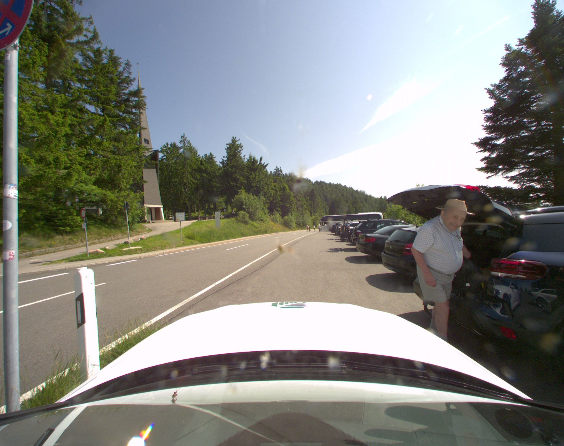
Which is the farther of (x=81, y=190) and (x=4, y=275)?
(x=81, y=190)

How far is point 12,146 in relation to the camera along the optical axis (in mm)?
1447

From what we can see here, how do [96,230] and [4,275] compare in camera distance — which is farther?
[96,230]

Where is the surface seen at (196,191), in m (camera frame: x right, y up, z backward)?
(-24.96, 8.37, -58.94)

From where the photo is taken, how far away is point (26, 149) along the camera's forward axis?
1508 millimetres

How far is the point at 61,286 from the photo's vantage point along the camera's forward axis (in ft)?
19.3

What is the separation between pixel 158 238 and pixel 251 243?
328 inches

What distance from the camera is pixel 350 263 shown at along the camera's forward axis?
7663 millimetres

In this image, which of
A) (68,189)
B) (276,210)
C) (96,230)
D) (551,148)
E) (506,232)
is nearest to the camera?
(506,232)

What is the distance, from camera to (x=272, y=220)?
191ft

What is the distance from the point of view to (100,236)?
18.3 metres

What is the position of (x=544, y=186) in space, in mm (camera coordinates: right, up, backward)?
(11240, 1508, -9170)

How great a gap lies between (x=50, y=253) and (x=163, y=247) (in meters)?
6.55

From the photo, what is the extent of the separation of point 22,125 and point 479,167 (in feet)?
57.4

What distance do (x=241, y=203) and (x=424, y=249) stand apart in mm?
42880

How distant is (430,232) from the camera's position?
2393 mm

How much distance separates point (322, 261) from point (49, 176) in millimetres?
15515

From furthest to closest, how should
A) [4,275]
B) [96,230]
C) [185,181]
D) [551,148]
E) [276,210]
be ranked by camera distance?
[276,210], [185,181], [96,230], [551,148], [4,275]

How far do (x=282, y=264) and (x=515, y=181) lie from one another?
42.9 feet

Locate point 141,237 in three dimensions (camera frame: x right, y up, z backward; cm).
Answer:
(-1420, -149, -2071)

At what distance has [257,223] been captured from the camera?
45.1 metres

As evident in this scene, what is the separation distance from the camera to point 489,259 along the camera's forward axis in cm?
223

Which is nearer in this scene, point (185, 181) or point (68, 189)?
point (68, 189)
